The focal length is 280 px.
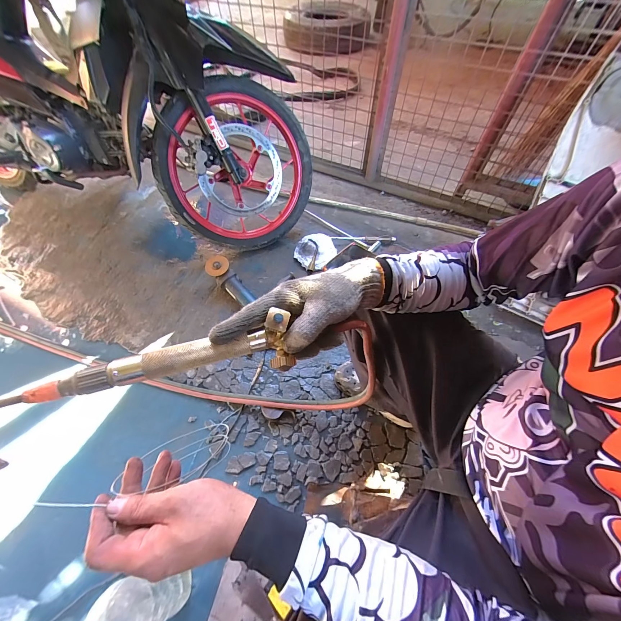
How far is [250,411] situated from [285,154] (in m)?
1.346

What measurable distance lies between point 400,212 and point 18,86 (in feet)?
4.786

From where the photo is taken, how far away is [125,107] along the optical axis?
2.756 ft

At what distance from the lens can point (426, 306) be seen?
401mm

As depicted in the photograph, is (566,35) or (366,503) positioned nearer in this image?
(366,503)

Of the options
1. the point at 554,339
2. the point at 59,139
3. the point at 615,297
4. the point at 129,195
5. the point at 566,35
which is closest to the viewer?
the point at 615,297

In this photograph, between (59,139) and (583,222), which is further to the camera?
(59,139)

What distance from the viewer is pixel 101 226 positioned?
1260 millimetres

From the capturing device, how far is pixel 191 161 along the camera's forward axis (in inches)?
34.90

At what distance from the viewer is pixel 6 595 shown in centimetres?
62.3

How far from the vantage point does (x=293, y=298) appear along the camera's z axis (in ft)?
1.002

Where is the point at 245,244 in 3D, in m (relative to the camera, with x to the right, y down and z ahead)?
(-0.261, -0.264, 1.114)

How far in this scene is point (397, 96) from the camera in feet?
3.744

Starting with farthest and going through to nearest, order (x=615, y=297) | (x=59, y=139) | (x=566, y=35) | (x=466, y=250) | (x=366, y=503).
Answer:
(x=59, y=139) > (x=566, y=35) > (x=366, y=503) > (x=466, y=250) > (x=615, y=297)

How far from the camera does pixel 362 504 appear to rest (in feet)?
2.208

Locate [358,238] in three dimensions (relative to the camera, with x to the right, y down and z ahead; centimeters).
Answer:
(20.3, -30.3, 117.1)

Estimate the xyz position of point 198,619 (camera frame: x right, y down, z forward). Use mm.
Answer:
(-236, 650, 586)

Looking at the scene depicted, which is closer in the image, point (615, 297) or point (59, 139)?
point (615, 297)

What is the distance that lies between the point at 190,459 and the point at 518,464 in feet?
2.367

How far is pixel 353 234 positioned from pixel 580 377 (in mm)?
1009

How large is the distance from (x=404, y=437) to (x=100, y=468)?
802 millimetres

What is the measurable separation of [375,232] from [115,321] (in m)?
1.057

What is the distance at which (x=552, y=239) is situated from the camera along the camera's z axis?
0.928 feet
